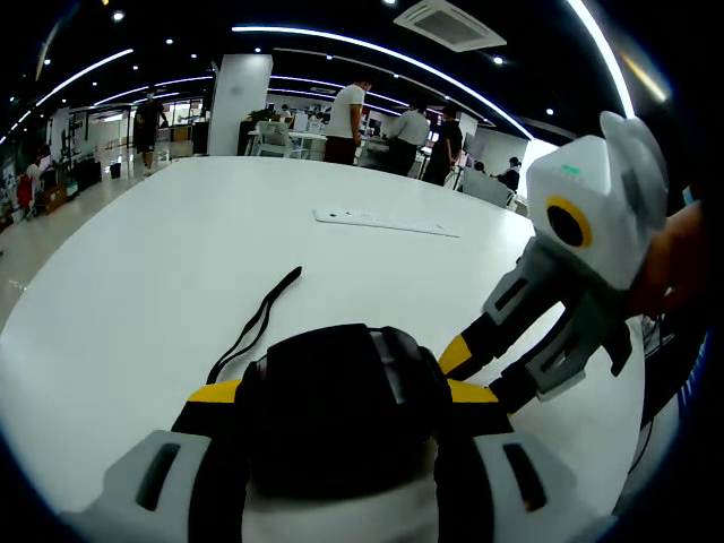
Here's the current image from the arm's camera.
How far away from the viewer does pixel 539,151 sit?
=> Pixel 539,151 sits about 4166mm away.
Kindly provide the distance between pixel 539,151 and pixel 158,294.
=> Straight line: 7260mm.
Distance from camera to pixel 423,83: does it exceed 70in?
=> Yes.
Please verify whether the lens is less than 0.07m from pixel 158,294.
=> No.
